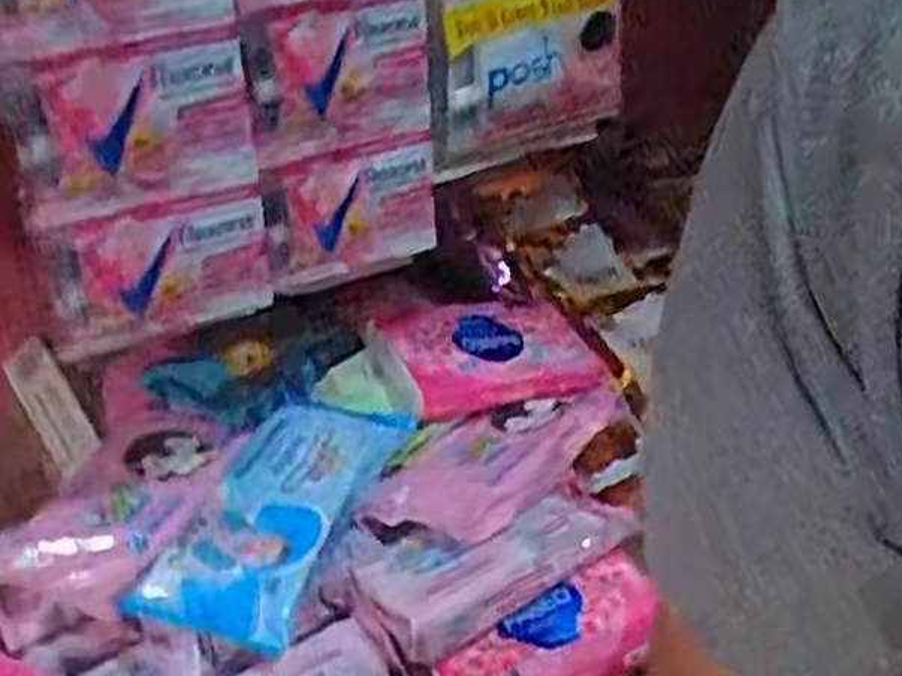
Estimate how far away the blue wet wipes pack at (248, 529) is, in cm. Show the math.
Edge pixels: (122, 610), (412, 424)
Real span: about 22.6 cm
Span in pixels = sqrt((412 - 122)^2 + (610 - 424)^2) = 345 px
Focal length: about 1060 px
Depth = focal length * real span / span in pixels = 1060 * 22.6 / 345 = 69.4 cm
